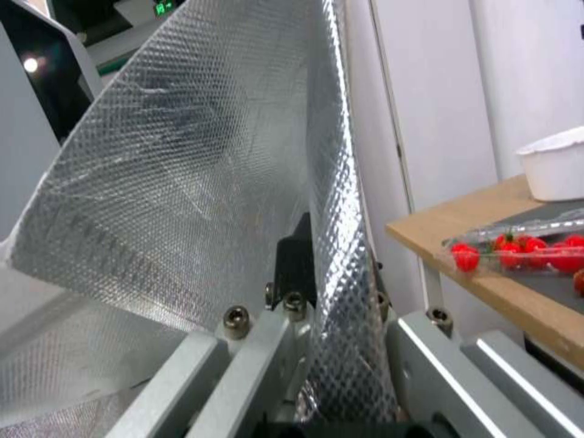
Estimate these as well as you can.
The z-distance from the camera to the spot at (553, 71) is 96 cm.
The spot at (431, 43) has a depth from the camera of 122 cm.
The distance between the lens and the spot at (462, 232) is 65 cm.
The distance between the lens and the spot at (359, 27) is 124 cm.
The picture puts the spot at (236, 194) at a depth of 17 cm.
